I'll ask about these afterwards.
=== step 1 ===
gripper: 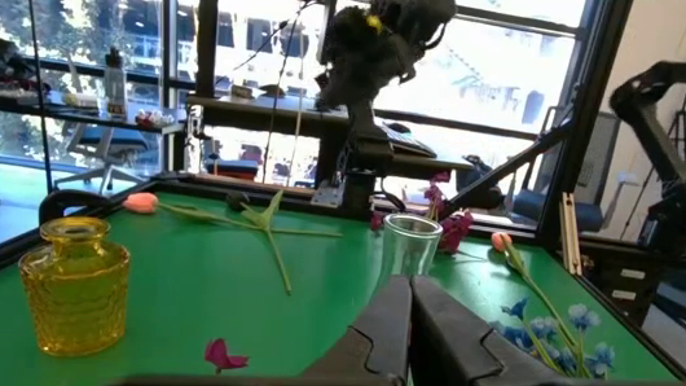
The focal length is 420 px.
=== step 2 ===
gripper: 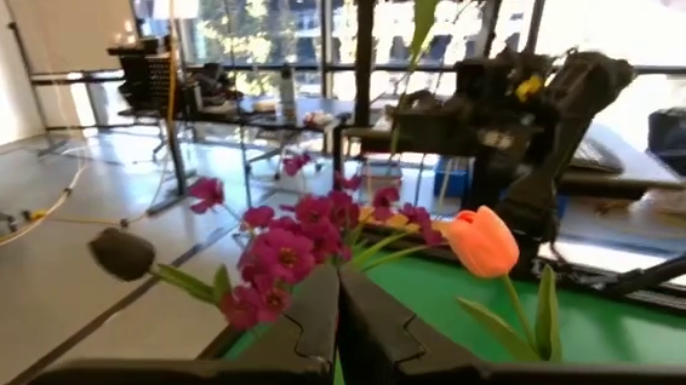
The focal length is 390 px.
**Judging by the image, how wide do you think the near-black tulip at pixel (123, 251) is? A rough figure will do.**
I'd say 5 centimetres.

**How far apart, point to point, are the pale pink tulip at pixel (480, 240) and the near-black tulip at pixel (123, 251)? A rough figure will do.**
Roughly 25 centimetres.

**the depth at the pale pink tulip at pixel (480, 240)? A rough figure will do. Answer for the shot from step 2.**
The pale pink tulip at pixel (480, 240) sits about 24 centimetres away.

